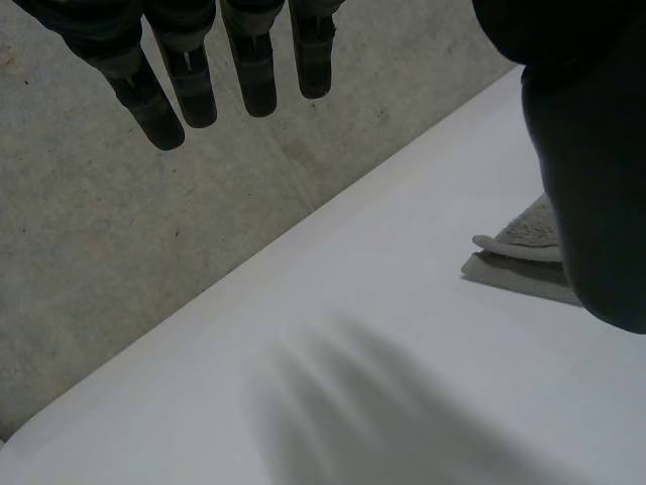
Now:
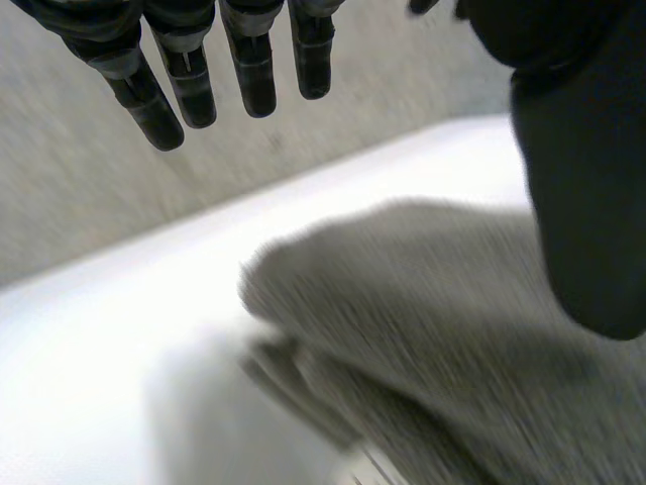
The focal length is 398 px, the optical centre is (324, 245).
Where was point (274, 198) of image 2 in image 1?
[418, 170]
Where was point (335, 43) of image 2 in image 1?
[426, 14]
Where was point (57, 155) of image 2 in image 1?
[224, 183]
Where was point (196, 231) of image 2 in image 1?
[362, 215]
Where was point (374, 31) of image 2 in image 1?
out of view
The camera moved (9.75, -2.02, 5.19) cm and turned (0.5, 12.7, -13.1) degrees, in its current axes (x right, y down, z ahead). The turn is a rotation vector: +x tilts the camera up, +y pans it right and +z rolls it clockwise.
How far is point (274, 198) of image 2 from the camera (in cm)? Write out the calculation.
Match in image 1: (418, 170)
Lens distortion: small
Without the rotation = (418, 170) rotated by (-0.5, -12.7, 13.1) degrees = (342, 188)
Parallax in x = 342 − 274 = 68 px
Pixels from centre = 342 − 324 = 18 px
Depth = (focal length × move right − pixels from centre × move ahead) / parallax = (398 × 9.75 − 18 × 5.19) / 68 = (3880.5 − 93.42) / 68 = 3787.08 / 68 = 55.7 cm
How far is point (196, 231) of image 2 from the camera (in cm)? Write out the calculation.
Match in image 1: (362, 215)
Lens distortion: small
Without the rotation = (362, 215) rotated by (-0.5, -12.7, 13.1) degrees = (280, 218)
Parallax in x = 280 − 196 = 84 px
Pixels from centre = 280 − 324 = -44 px
Depth = (focal length × move right − pixels from centre × move ahead) / parallax = (398 × 9.75 − (-44) × 5.19) / 84 = (3880.5 − (-228.36)) / 84 = 4108.86 / 84 = 48.9 cm
